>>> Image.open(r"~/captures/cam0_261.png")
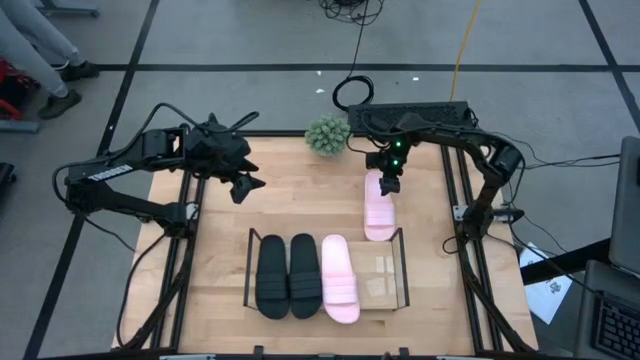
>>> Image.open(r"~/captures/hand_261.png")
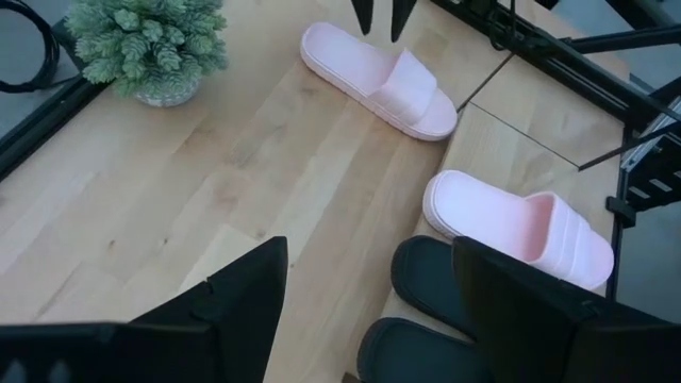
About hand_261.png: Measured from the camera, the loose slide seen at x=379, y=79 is 49.1 centimetres away.
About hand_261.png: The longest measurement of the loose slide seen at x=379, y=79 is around 25.4 centimetres.
